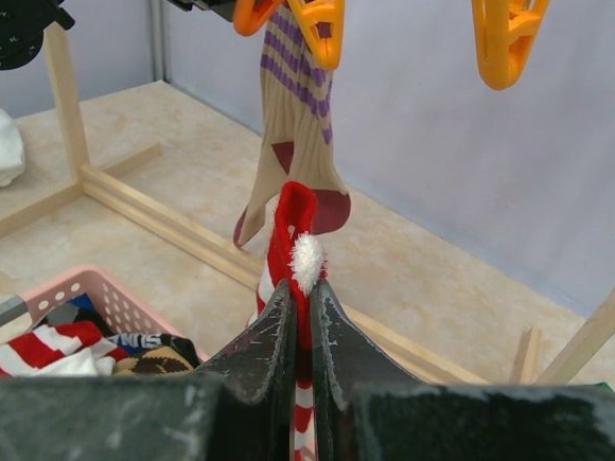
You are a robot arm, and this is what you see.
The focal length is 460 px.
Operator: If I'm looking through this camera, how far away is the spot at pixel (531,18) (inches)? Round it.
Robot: The depth is 6 in.
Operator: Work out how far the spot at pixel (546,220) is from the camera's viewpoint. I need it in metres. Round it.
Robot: It's about 0.59 m away.
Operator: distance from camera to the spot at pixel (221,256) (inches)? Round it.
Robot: Somewhere near 21 in.
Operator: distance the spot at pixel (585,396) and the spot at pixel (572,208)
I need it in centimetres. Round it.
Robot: 62 cm
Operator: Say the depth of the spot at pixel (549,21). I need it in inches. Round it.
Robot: The depth is 20 in.
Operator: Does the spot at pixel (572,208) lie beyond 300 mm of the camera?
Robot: yes
